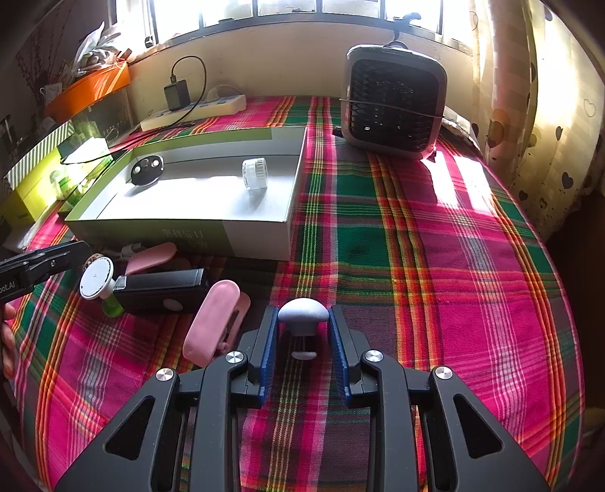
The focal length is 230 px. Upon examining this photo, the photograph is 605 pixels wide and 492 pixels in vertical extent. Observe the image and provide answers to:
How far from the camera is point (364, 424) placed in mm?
90

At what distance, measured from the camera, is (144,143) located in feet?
1.10

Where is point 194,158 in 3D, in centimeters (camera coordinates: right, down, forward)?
(-13.2, -11.8, 24.9)

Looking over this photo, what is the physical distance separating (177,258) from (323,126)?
0.28 meters

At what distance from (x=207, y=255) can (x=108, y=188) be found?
0.20m

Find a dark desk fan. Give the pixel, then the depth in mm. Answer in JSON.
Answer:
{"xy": [393, 101], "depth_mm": 191}

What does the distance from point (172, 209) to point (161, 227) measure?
0.07 meters

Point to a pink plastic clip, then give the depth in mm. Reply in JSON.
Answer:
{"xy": [213, 322], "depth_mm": 104}

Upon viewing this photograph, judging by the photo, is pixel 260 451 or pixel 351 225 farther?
pixel 351 225

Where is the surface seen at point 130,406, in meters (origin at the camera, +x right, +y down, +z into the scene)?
(-0.053, 0.048, 0.046)

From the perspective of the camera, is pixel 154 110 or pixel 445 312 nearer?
pixel 445 312

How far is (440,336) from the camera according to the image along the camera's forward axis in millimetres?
116

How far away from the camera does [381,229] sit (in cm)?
17.1

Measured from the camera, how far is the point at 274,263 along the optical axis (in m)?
0.15

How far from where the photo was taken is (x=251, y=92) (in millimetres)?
452

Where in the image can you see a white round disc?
[96, 277]

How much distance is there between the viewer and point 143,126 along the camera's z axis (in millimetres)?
393

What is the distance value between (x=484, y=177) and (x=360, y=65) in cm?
22.4

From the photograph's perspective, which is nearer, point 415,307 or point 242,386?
point 242,386

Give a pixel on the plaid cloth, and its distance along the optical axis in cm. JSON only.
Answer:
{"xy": [434, 265], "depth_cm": 14.9}

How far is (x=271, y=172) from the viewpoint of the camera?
0.720ft
